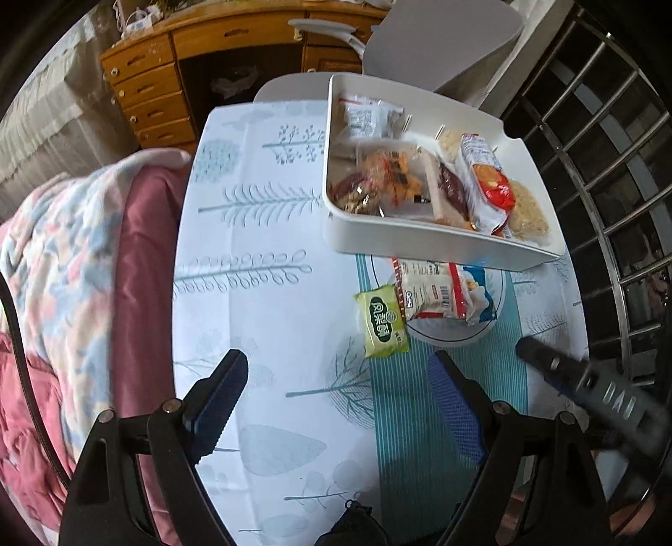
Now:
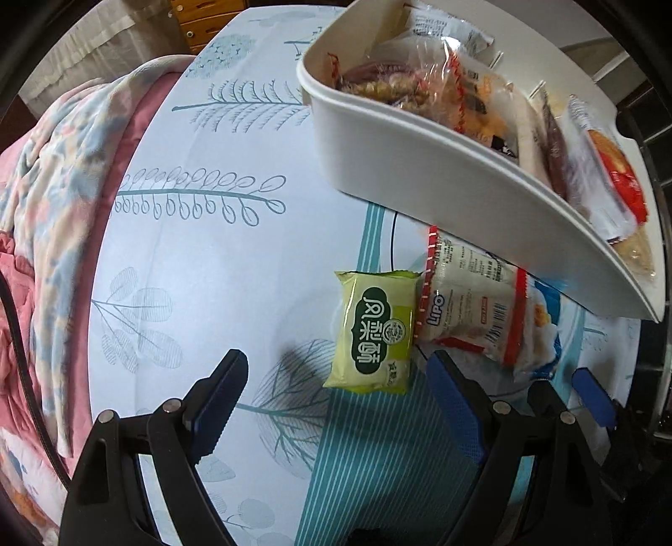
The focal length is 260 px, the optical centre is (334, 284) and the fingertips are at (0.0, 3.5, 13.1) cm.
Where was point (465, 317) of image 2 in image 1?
[425, 298]
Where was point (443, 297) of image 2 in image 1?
[410, 292]
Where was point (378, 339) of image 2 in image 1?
[385, 322]
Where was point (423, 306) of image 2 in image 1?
[401, 299]
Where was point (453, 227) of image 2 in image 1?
[404, 254]
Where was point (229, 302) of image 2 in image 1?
[295, 331]
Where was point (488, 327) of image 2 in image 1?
[440, 300]
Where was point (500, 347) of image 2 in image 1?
[452, 308]
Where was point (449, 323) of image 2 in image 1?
[417, 304]
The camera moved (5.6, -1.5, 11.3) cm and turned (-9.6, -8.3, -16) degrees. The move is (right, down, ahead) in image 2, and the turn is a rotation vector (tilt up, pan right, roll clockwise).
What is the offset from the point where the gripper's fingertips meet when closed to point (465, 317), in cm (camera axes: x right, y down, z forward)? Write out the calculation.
In image 1: (425, 298)
Lens distortion: noticeable, but triangulation still works here
With the camera's turn undone = (425, 298) rotated by (9.6, 8.3, 16) degrees = (467, 286)
Shift in y = 286 - 317 = -31 px
Pixels from centre = 286 - 284 = 2 px
Depth = (focal length * move down - pixels from centre * move ahead) / shift = (260 * (-1.5) - 2 * 11.3) / (-31) = (-390 - 22.6) / (-31) = -412.6 / (-31) = 13.3 cm
Right of the camera: about 7.4 cm
Down from the camera: about 1.8 cm
Offset = (right, down, depth) - fingertips = (7.4, 1.8, 13.3) - (0.0, 3.5, 13.1) = (7.4, -1.7, 0.2) cm
Between the fingers? no
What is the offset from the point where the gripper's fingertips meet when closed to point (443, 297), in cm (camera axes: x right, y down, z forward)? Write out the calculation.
In image 1: (410, 292)
Lens distortion: small
With the camera's turn undone = (410, 292) rotated by (9.6, 8.3, 16) degrees = (453, 275)
Shift in y = 275 - 297 = -22 px
Pixels from centre = 275 - 284 = -9 px
Depth = (focal length * move down - pixels from centre * move ahead) / shift = (260 * (-1.5) - (-9) * 11.3) / (-22) = (-390 - (-101.7)) / (-22) = -288.3 / (-22) = 13.1 cm
Right of the camera: about 5.9 cm
Down from the camera: about 0.7 cm
Offset = (right, down, depth) - fingertips = (5.9, 0.7, 13.1) - (0.0, 3.5, 13.1) = (5.9, -2.8, 0.0) cm
Between the fingers? no
